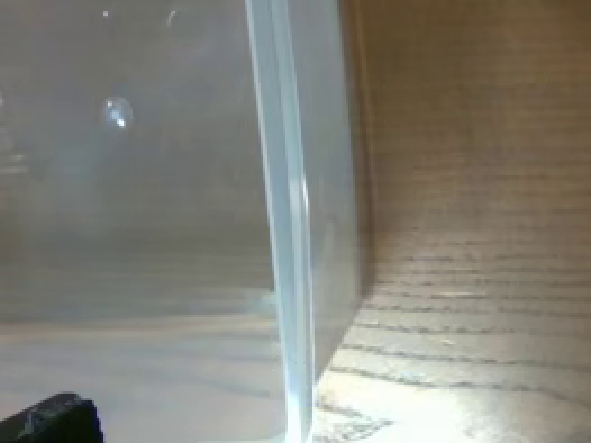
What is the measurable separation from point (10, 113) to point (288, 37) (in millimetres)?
115

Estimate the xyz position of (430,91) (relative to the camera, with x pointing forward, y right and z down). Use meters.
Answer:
(0.244, 0.046, -0.044)

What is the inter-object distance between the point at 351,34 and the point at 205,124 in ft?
0.20

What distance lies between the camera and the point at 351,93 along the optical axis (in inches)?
9.97

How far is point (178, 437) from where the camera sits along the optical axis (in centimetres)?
29.7

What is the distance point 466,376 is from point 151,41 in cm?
16.4

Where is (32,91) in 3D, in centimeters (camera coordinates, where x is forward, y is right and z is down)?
(29.2, -9.4, -4.9)

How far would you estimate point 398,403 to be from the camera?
0.27m

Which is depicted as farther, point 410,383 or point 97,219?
point 97,219

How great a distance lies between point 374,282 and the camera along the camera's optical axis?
0.26 metres

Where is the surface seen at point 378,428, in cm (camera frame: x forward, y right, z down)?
(27.0, 3.2, 7.6)

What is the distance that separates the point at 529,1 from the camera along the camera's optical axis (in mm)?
227

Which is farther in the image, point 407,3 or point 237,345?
point 237,345

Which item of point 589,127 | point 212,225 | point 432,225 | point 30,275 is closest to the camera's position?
point 589,127

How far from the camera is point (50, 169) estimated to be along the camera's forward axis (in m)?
0.29

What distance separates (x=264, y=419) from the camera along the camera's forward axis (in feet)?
0.93

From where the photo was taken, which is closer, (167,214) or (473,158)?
(473,158)

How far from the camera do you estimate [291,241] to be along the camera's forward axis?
0.859 ft

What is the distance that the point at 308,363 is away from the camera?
10.83 inches

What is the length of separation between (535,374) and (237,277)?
0.11 m

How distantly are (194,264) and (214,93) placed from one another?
0.208ft

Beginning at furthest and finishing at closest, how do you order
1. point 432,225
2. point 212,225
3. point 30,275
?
point 30,275 > point 212,225 > point 432,225

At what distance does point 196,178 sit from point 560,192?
130 millimetres
